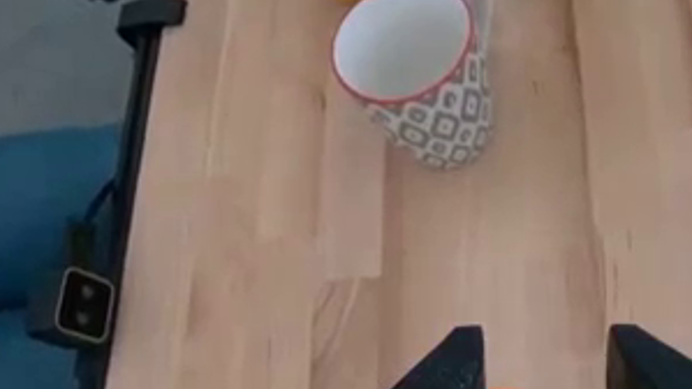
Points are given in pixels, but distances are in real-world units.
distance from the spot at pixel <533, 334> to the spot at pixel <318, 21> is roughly 30.2 cm
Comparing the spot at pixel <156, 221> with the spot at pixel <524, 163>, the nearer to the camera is the spot at pixel <524, 163>.
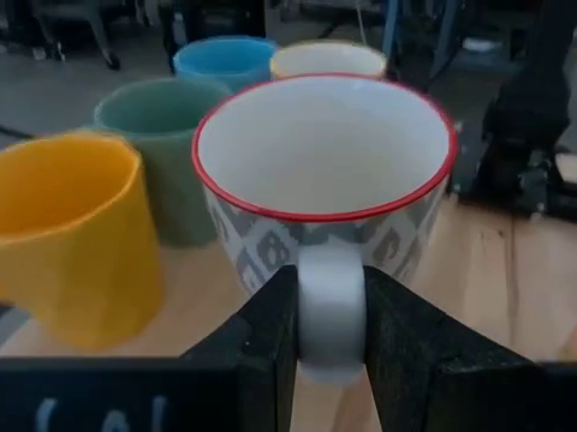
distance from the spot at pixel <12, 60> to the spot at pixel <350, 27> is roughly 296.6 cm
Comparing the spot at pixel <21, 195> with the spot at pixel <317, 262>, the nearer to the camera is the spot at pixel <317, 262>.
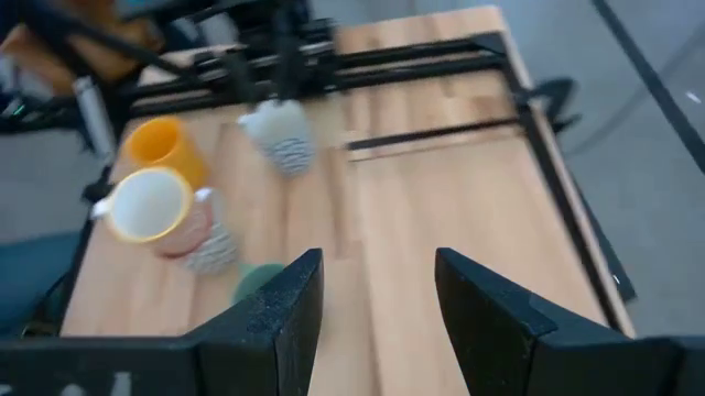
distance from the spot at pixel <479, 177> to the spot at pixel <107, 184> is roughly 62.2 cm
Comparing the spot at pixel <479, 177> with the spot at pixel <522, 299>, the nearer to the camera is the spot at pixel <522, 299>.
